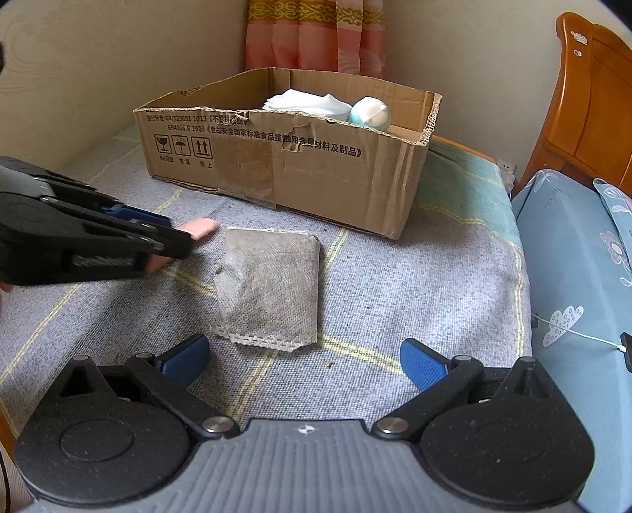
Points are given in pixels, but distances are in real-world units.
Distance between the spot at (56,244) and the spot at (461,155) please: 16.6 inches
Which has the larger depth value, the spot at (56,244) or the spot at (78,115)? the spot at (78,115)
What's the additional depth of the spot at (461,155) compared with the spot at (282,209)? 4.6 inches
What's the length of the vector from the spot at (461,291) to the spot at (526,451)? 6.1 inches
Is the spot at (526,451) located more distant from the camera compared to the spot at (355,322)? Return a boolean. false
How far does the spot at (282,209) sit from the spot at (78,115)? 14.8 inches
